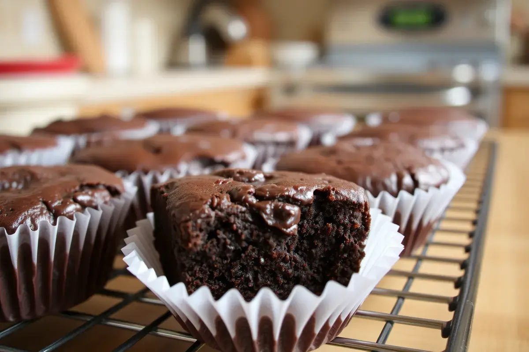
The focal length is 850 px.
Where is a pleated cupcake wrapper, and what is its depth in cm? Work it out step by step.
Position in the image: (174, 174)
Edges: (132, 201), (256, 151)
Span in the image = sqrt((256 - 132)**2 + (201 - 151)**2) = 134 px
Real span ~ 5.1 cm
Distance from the camera = focal length * real span / span in the image = 850 * 5.1 / 134 = 32.4 cm
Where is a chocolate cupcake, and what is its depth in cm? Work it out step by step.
Position in the image: (388, 181)
Edges: (285, 155), (448, 202)
Span in the image = sqrt((448 - 285)**2 + (202 - 155)**2) = 170 px
Real span ~ 6.1 cm
Distance from the camera = focal length * real span / span in the image = 850 * 6.1 / 170 = 30.5 cm
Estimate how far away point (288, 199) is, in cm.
24.7
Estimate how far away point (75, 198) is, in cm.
27.0
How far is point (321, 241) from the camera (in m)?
0.254
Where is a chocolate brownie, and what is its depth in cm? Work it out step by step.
Position in the image: (259, 230)
Edges: (154, 230), (367, 230)
Span in the image = 367 - 154 = 213 px
Real span ~ 6.2 cm
Distance from the camera = focal length * real span / span in the image = 850 * 6.2 / 213 = 24.7 cm
